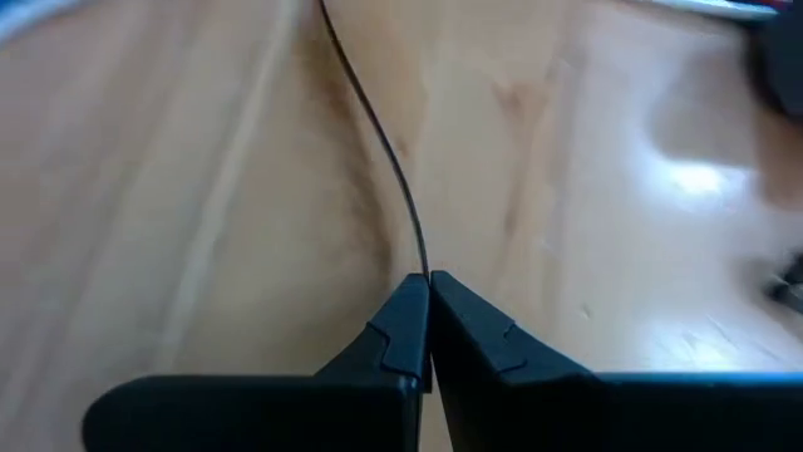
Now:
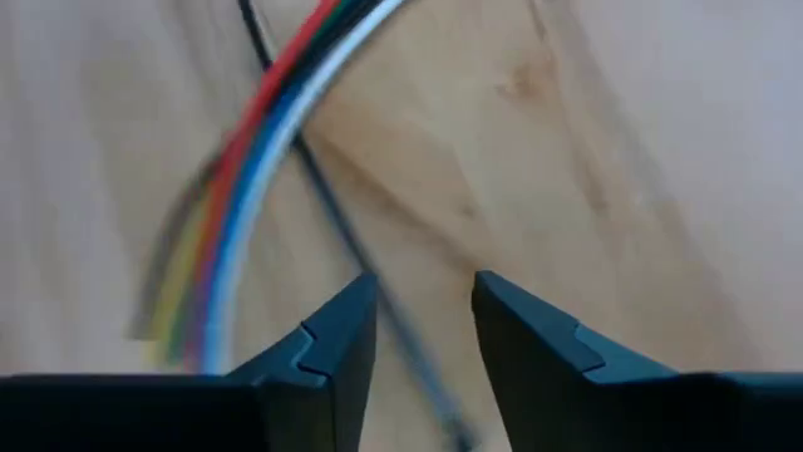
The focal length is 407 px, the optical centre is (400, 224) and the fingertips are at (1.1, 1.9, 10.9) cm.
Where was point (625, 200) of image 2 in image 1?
[529, 236]
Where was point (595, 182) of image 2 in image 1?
[517, 207]
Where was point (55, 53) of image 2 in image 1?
out of view
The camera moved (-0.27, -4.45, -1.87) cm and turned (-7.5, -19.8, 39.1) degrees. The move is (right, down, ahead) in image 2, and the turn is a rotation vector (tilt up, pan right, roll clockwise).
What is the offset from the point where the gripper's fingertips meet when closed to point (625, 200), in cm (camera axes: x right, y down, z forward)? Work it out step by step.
Same point in image 1: (529, 236)
Lens distortion: small
With the camera's turn undone = (529, 236) rotated by (7.5, 19.8, -39.1) degrees = (656, 28)
Disparity in y = 28 - 200 = -172 px
Pixels from centre = 28 - 224 = -196 px
Depth = (focal length * move down - pixels from centre * move ahead) / disparity = (407 * (-4.45) - (-196) * (-1.87)) / (-172) = (-1811.15 - 366.52) / (-172) = -2177.67 / (-172) = 12.7 cm
Right of the camera = (x - centre x) * depth / focal length = (625 - 400) * 12.7 / 407 = 7.0 cm
Down from the camera = (y - centre y) * depth / focal length = (200 - 224) * 12.7 / 407 = -0.7 cm
Offset = (right, down, depth) - fingertips = (7.0, -0.7, 12.7) - (1.1, 1.9, 10.9) = (5.9, -2.6, 1.8) cm
Between the fingers? no
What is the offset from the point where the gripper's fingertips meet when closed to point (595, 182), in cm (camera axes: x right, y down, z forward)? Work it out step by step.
Same point in image 1: (517, 207)
Lens distortion: small
With the camera's turn undone = (517, 207) rotated by (7.5, 19.8, -39.1) degrees = (620, 12)
Disparity in y = 12 - 182 = -170 px
Pixels from centre = 12 - 224 = -212 px
Depth = (focal length * move down - pixels from centre * move ahead) / disparity = (407 * (-4.45) - (-212) * (-1.87)) / (-170) = (-1811.15 - 396.44) / (-170) = -2207.59 / (-170) = 13.0 cm
Right of the camera = (x - centre x) * depth / focal length = (595 - 400) * 13.0 / 407 = 6.2 cm
Down from the camera = (y - centre y) * depth / focal length = (182 - 224) * 13.0 / 407 = -1.3 cm
Offset = (right, down, depth) - fingertips = (6.2, -1.3, 13.0) - (1.1, 1.9, 10.9) = (5.1, -3.2, 2.1) cm
Between the fingers? no
